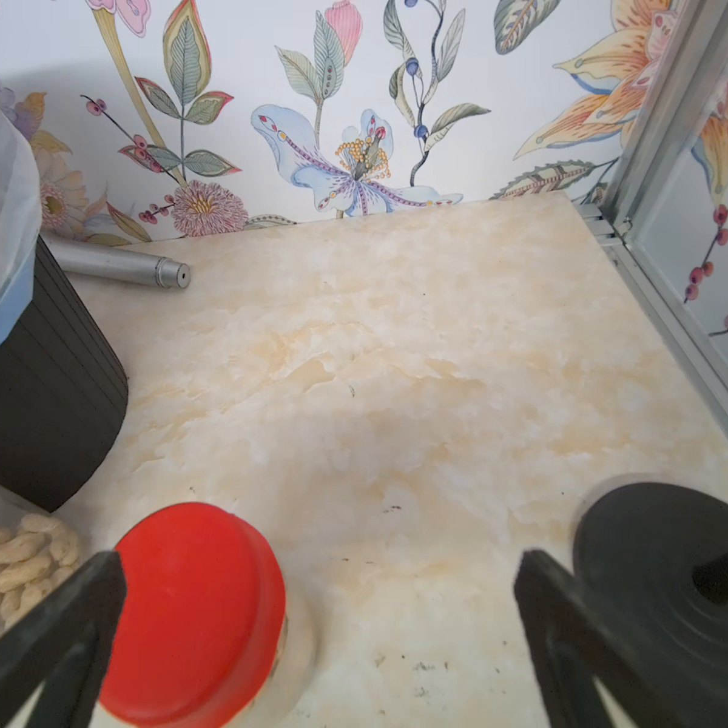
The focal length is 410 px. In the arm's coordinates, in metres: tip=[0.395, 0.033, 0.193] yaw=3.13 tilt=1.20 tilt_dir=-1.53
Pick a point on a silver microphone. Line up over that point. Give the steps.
Silver microphone: pixel (121, 264)
Spot straight below the gripper: (364, 676)
Error right in the picture ≈ -0.241 m
Error up in the picture ≈ 0.336 m
Picture right, in the arm's axes = (cos(yaw), sin(yaw)) = (cos(3.13), sin(3.13)) = (-1.000, 0.012)
Picture up, in the arm's axes = (-sin(yaw), cos(yaw)) = (-0.012, -1.000)
Move = error right × picture right + error up × picture up = -0.241 × (-1.000, 0.012) + 0.336 × (-0.012, -1.000) = (0.237, -0.339) m
New position = tip + move = (0.395, 0.033) + (0.237, -0.339) = (0.632, -0.306) m
Distance to move = √(0.237² + (-0.339)²) = 0.414 m
Already lined up (within 0.02 m)? 0.414 ≥ 0.02, so no
